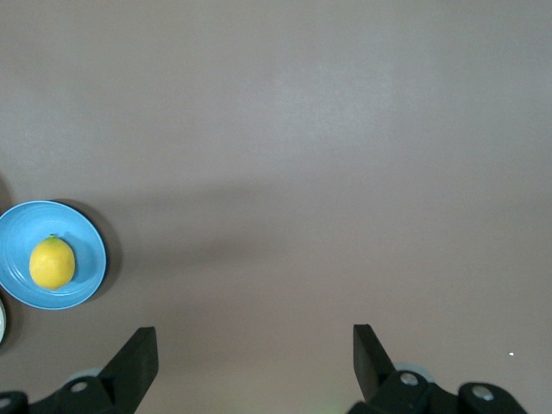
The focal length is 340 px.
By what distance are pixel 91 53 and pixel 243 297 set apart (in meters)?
0.491

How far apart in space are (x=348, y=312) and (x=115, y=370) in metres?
0.573

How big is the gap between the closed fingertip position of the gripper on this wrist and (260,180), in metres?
0.436

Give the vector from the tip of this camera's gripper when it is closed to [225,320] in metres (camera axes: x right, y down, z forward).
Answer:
(-0.089, 0.152, 0.467)

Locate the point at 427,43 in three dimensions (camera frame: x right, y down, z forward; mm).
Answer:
(249, -275, 552)

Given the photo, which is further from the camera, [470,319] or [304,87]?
[470,319]

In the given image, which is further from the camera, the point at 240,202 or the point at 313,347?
the point at 313,347

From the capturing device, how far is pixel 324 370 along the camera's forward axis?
0.655 m

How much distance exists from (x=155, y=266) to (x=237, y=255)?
151 millimetres

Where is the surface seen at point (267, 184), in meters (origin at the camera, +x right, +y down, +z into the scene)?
(-0.018, -0.043, 0.587)

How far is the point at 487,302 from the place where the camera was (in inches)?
25.18

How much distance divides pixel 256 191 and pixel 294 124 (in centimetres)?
13.3

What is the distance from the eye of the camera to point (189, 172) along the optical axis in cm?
58.0

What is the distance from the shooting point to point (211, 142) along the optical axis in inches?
22.52

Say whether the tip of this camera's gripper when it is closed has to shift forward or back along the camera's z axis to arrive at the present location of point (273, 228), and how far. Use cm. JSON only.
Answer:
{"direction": "forward", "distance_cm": 43.8}

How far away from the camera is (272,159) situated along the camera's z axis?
57.9cm

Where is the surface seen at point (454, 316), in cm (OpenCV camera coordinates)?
(34.2, 20.9, 64.3)

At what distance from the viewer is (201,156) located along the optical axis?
1.889 feet

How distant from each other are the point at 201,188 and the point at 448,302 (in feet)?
1.678

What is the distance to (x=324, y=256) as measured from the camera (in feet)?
2.014

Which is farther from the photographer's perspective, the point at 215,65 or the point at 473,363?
the point at 473,363

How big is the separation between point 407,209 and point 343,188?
0.406 ft

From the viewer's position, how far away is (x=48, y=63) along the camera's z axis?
1.776 feet

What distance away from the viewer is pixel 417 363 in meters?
0.659

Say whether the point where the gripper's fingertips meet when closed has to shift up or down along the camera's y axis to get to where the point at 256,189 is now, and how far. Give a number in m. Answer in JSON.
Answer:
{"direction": "up", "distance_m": 0.093}
